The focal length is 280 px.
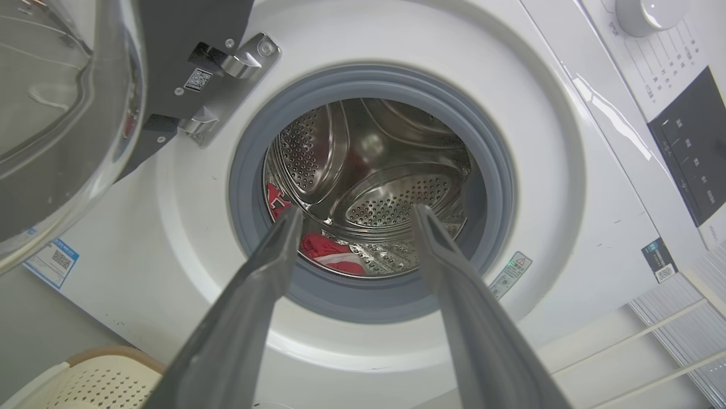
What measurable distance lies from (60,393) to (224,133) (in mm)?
391

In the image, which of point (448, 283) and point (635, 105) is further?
point (635, 105)

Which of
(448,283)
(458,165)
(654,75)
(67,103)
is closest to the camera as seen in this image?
(448,283)

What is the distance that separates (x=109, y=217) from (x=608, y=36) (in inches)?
22.77

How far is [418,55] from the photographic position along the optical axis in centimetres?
27.0

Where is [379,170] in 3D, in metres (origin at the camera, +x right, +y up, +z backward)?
(0.046, 0.068, -0.716)

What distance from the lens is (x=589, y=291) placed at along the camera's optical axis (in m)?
0.339

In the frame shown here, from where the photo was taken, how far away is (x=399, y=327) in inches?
16.32

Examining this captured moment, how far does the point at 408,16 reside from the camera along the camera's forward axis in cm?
25.7

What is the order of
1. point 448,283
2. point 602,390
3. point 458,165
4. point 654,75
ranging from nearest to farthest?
point 448,283 → point 654,75 → point 458,165 → point 602,390

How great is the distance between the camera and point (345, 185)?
2.434 ft

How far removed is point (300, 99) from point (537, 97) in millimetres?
237

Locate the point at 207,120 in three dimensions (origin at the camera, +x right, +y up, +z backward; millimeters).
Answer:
(-162, 81, -295)

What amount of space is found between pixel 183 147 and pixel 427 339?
419 millimetres

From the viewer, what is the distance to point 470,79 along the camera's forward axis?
274mm

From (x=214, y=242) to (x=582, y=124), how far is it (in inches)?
17.59

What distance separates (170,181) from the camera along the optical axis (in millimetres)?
339

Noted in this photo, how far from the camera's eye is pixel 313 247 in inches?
22.53

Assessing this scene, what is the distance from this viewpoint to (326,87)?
11.31 inches

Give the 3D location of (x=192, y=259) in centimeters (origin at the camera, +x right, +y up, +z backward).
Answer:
(-23.1, -8.5, -38.3)

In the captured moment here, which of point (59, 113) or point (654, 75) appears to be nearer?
point (59, 113)

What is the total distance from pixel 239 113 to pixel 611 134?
38.3cm

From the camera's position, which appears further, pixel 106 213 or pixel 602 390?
pixel 602 390
